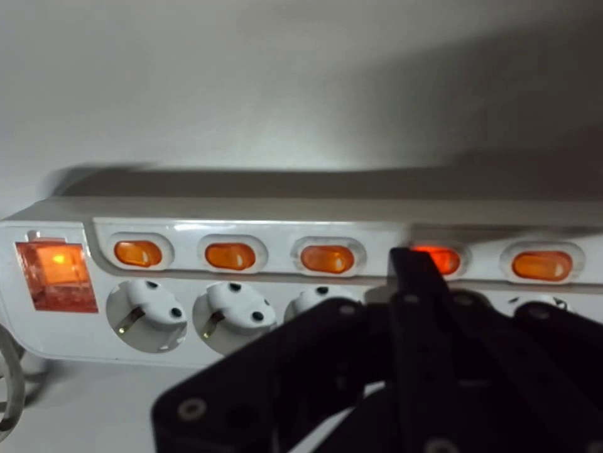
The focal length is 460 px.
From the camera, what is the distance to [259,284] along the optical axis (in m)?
0.197

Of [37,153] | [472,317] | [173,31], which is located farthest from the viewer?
[37,153]

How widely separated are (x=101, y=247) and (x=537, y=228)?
0.182 metres

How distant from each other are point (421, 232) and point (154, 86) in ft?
0.443

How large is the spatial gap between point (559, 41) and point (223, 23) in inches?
5.34

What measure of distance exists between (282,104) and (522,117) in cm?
10.2

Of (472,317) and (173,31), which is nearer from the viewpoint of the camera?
(472,317)

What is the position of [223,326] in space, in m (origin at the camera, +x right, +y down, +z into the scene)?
(-0.037, 0.048, 0.224)

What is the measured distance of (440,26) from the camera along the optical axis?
0.593 feet

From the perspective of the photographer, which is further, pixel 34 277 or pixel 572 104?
pixel 34 277

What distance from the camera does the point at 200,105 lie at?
0.694ft

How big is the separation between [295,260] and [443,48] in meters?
0.105

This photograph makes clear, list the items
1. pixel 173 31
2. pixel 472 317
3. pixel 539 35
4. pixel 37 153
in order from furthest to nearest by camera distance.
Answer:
1. pixel 37 153
2. pixel 173 31
3. pixel 539 35
4. pixel 472 317

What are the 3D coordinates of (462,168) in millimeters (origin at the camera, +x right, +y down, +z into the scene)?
(71, -26, 199)

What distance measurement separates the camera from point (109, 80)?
0.707ft

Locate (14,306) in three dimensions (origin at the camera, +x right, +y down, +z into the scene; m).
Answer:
(-0.135, 0.038, 0.227)

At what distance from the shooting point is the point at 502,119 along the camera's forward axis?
0.189m

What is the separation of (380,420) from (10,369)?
0.848ft

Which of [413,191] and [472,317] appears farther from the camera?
[413,191]

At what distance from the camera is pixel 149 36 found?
204mm

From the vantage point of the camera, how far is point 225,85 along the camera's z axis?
0.676 ft

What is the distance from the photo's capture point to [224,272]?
203 millimetres

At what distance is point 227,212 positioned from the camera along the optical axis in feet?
0.662
